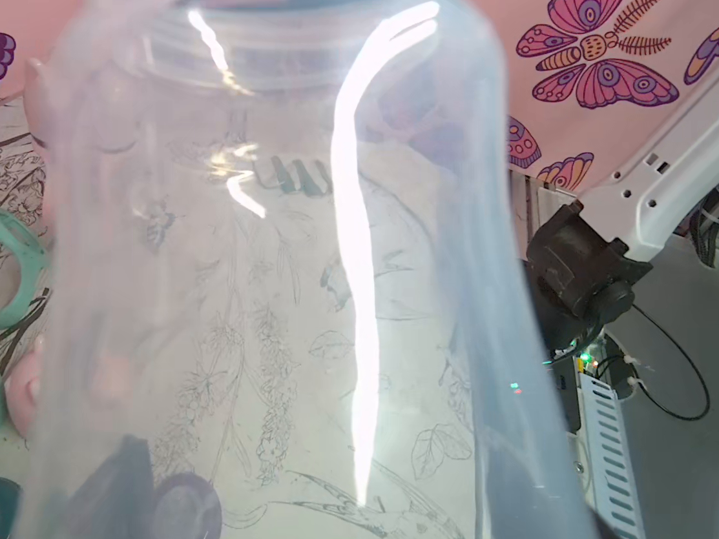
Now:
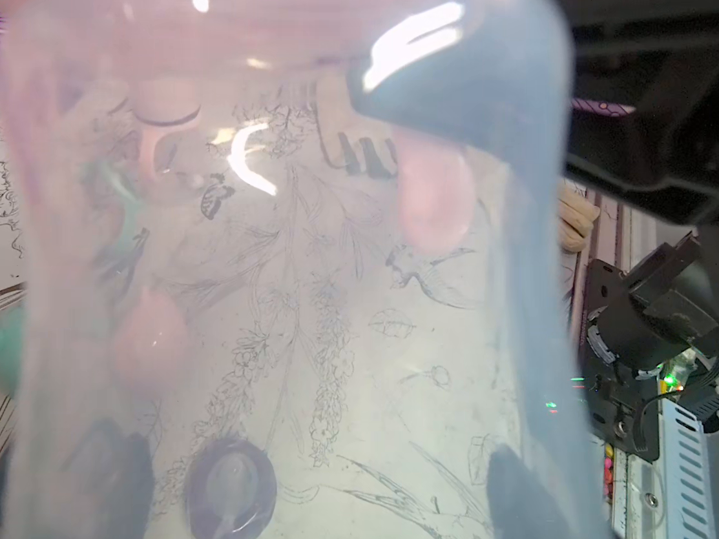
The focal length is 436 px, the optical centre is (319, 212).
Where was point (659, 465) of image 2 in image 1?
[582, 434]
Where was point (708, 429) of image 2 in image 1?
[621, 396]
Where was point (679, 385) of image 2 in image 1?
[595, 360]
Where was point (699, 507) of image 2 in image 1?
[620, 467]
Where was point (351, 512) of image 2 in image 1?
moved
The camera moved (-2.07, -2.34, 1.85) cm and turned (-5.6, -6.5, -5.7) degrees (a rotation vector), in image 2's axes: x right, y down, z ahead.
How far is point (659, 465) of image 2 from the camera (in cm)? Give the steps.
In image 1: (582, 434)
Lens distortion: small, but non-square pixels can throw off triangulation
Depth by eye ~ 37.7 cm
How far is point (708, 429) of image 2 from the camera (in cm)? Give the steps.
In image 1: (621, 396)
Lens distortion: small, but non-square pixels can throw off triangulation
Depth by eye ~ 40.3 cm
